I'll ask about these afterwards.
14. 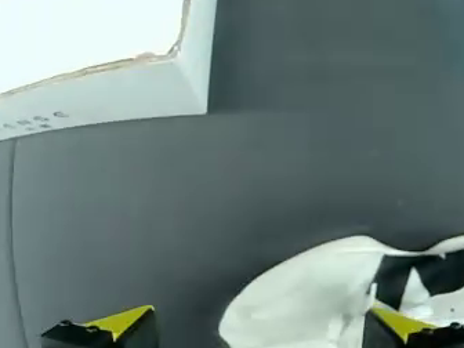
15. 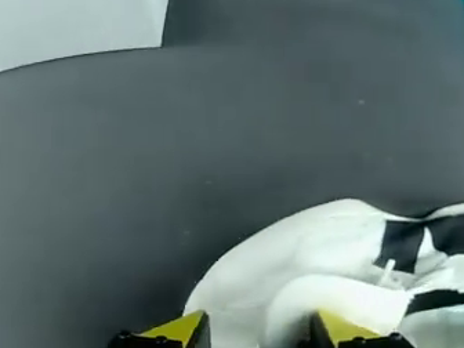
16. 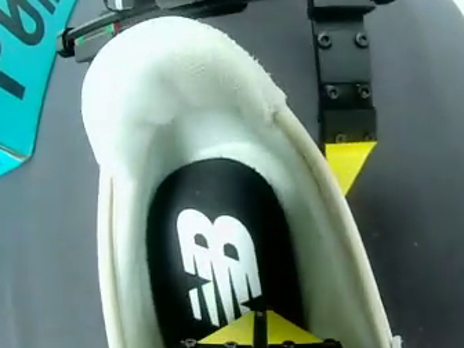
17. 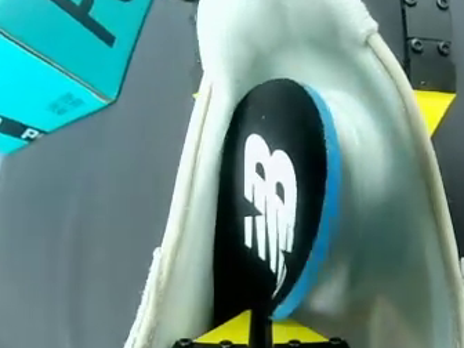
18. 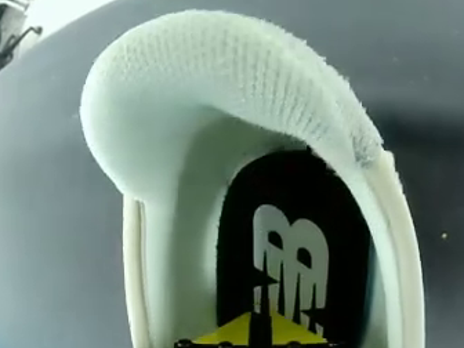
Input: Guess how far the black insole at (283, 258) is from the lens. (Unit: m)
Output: 0.113
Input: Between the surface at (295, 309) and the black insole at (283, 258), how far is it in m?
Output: 0.022
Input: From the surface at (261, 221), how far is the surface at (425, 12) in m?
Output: 0.154
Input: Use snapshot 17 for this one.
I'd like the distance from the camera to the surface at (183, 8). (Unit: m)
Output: 0.266
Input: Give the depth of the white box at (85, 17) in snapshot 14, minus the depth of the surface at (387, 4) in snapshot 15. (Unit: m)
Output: -0.042
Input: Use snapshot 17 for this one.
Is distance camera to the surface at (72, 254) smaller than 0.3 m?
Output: Yep.
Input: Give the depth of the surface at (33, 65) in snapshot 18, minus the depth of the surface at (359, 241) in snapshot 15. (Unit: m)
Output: 0.100
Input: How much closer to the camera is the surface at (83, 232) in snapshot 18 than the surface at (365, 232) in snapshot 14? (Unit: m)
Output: 0.042
